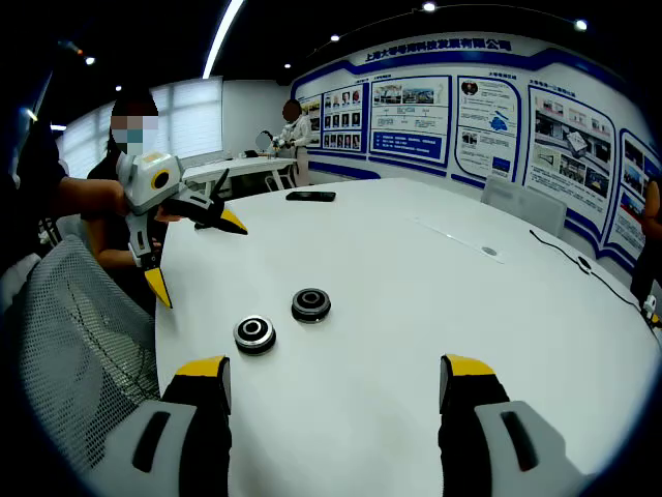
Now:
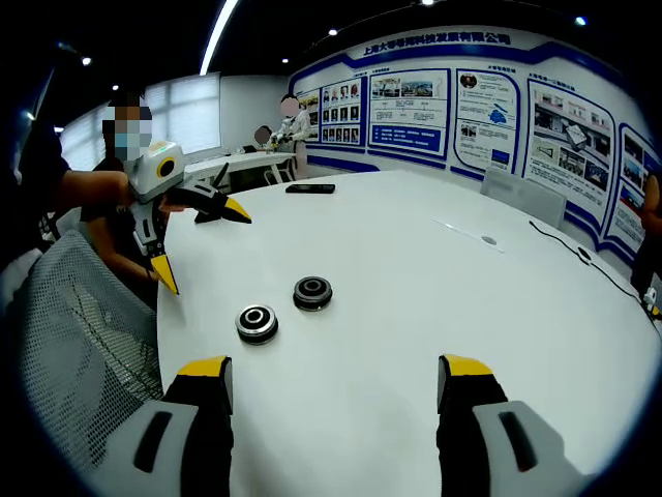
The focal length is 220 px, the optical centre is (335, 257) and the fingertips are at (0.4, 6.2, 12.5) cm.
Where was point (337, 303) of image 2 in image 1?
[336, 315]
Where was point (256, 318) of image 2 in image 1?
[253, 329]
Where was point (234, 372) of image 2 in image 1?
[232, 375]
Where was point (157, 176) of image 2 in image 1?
[152, 188]
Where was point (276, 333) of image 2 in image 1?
[273, 344]
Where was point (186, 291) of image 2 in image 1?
[181, 304]
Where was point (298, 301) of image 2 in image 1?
[296, 313]
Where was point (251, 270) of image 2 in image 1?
[249, 281]
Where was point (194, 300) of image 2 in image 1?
[190, 312]
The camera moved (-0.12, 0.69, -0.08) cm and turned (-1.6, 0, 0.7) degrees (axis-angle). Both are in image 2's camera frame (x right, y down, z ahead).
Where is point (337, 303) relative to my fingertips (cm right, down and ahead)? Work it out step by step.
Match in image 1: (336, 315)
Lens distortion: small
With the camera's turn undone = (336, 315) rotated by (1.6, 0, -0.7) degrees = (337, 308)
Parallax in y = 308 - 303 = 5 px, too small to triangulate
Estimated depth ~ 24.9 cm
Right of the camera ~ 0.3 cm
Down from the camera ~ 5.4 cm
Offset = (right, down, depth) - fingertips = (0.3, 5.4, 24.9) - (0.4, 6.2, 12.5) = (-0.1, -0.8, 12.4) cm
Between the fingers? no
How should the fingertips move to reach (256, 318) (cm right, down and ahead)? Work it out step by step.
Match in image 1: (253, 329)
Lens distortion: small
With the camera's turn undone = (253, 329) rotated by (1.6, 0, -0.7) degrees = (255, 323)
Parallax in y = 323 - 318 = 5 px, too small to triangulate
Estimated depth ~ 20.0 cm
Right of the camera ~ -7.8 cm
Down from the camera ~ 6.0 cm
Offset = (right, down, depth) - fingertips = (-7.8, 6.0, 20.0) - (0.4, 6.2, 12.5) = (-8.2, -0.2, 7.5) cm
Between the fingers? no
